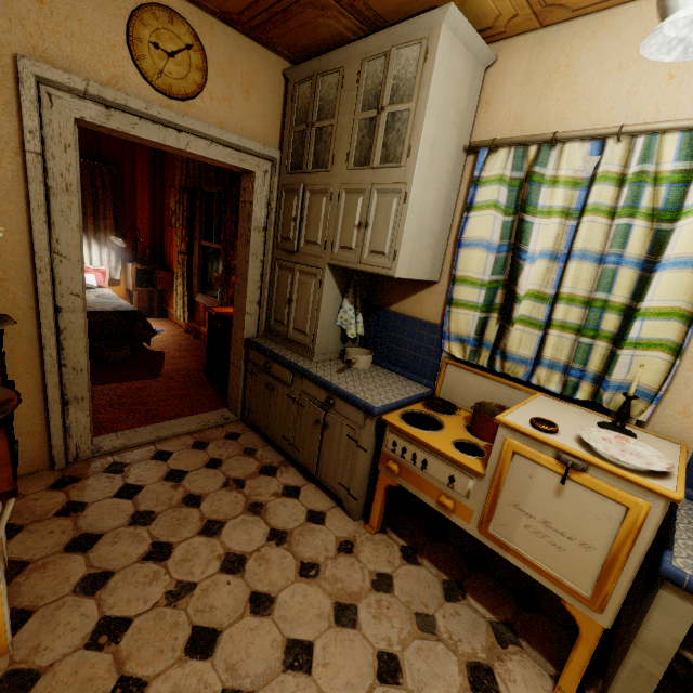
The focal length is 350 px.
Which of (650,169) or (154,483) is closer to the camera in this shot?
(650,169)

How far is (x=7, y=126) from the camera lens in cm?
172

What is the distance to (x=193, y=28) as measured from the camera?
2107 millimetres

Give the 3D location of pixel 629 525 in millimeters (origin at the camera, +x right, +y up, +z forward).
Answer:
(998, -631, 1221)

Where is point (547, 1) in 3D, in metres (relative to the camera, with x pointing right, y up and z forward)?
(0.96, 1.64, 1.65)

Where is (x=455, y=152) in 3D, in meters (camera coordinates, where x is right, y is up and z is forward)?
(0.65, 1.16, 2.06)

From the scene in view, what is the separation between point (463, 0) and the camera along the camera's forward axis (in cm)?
173

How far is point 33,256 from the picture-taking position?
6.30 ft

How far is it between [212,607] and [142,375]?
2912 millimetres

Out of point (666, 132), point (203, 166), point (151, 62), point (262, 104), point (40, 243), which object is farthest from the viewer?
point (203, 166)

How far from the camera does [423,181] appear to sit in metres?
1.94

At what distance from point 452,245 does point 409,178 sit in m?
0.58

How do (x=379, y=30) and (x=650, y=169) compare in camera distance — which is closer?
(x=650, y=169)

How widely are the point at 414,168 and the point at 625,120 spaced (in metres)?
0.98

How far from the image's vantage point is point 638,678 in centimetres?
126

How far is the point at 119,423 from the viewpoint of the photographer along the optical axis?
9.43ft

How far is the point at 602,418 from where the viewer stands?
1.72 m

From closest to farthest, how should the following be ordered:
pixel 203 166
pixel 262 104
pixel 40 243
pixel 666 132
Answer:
pixel 666 132 → pixel 40 243 → pixel 262 104 → pixel 203 166

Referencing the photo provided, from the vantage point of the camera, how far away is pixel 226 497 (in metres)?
2.26

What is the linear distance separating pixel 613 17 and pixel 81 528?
12.2 ft

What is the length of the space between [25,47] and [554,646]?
3.86m

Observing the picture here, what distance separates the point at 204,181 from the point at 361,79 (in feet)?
9.68

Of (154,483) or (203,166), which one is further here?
(203,166)
